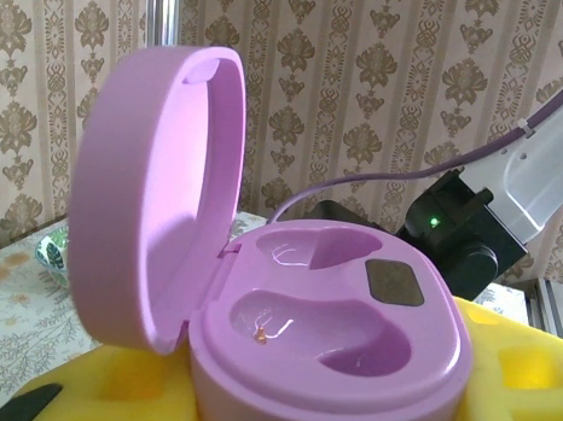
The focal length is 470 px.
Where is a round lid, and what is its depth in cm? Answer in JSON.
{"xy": [132, 253], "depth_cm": 6.0}
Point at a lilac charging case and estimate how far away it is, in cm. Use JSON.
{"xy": [325, 329], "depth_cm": 7.3}
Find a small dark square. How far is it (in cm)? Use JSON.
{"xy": [393, 281], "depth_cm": 8.1}
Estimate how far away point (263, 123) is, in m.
0.852
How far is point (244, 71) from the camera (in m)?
0.838
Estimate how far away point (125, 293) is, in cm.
6.1
